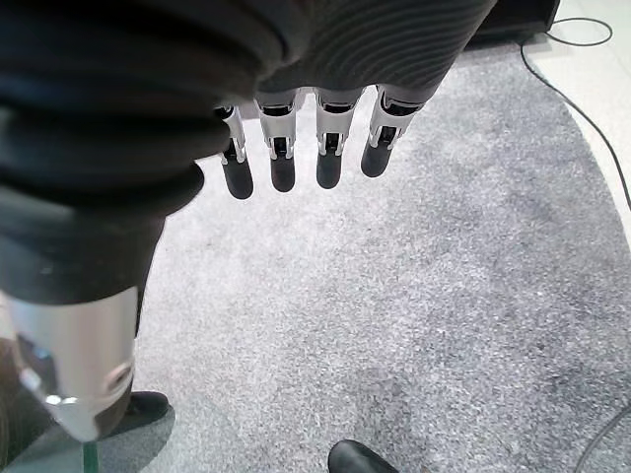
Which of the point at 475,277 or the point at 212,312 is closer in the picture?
the point at 475,277

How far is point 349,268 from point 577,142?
587 millimetres

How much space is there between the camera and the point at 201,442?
554 mm

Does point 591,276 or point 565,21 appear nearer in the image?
point 591,276

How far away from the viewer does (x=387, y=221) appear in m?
0.69

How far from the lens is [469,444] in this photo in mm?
461

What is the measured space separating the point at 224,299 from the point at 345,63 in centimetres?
66.5

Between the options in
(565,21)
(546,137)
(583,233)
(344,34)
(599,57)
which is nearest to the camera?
(344,34)

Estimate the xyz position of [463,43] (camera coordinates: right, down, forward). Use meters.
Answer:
(0.038, -0.051, 0.073)

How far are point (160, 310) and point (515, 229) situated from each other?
30.87 inches

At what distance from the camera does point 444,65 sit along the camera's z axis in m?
0.08

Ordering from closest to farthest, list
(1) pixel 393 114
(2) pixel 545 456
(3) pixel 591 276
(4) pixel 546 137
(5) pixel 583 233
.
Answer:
1. (1) pixel 393 114
2. (2) pixel 545 456
3. (3) pixel 591 276
4. (5) pixel 583 233
5. (4) pixel 546 137

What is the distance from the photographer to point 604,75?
30.49 inches

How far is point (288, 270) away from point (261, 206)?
0.21 meters

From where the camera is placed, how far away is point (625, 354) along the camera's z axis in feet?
1.55

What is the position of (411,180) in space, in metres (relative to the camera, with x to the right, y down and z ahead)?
(0.261, -0.178, 0.735)

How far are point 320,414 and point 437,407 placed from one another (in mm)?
187

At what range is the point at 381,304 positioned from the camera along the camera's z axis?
1.960ft

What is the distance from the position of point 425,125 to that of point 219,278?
26.07 inches

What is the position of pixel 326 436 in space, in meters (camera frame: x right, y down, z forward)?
(0.041, 0.295, 0.509)

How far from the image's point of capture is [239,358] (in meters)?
0.61

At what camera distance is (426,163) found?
2.466ft

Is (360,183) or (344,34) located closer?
(344,34)
